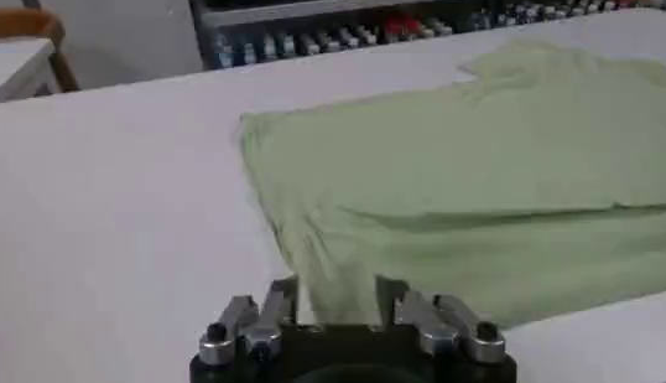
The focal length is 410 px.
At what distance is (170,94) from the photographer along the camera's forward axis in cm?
56.4

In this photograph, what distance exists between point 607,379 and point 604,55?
564mm

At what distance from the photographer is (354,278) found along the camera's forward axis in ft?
0.930

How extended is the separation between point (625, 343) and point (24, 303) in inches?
15.26

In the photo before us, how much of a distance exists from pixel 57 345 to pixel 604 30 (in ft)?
2.893

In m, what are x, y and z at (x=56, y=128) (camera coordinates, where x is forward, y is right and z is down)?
(0.496, -0.349, -0.080)

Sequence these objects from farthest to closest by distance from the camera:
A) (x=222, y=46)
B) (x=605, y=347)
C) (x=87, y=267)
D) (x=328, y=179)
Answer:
(x=222, y=46), (x=328, y=179), (x=87, y=267), (x=605, y=347)

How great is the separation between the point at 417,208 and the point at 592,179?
0.539ft

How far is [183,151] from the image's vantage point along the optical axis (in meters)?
0.436

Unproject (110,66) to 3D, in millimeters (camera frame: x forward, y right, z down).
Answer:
(1762, -991, -557)

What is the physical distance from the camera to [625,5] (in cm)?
163.6

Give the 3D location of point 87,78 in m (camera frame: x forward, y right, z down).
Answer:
(1.768, -1.103, -0.505)

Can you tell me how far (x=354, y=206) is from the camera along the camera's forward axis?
0.348 metres

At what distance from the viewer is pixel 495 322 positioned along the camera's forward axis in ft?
0.837

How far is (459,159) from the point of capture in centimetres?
40.2

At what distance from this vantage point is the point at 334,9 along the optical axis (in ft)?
4.341

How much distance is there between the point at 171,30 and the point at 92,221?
5.382 feet

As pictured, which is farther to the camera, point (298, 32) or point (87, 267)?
point (298, 32)

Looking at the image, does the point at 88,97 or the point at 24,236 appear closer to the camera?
the point at 24,236

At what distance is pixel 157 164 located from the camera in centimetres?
41.9

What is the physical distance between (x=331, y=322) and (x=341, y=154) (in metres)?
0.204

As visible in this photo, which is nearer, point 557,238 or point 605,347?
point 605,347

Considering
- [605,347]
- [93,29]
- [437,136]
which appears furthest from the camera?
[93,29]
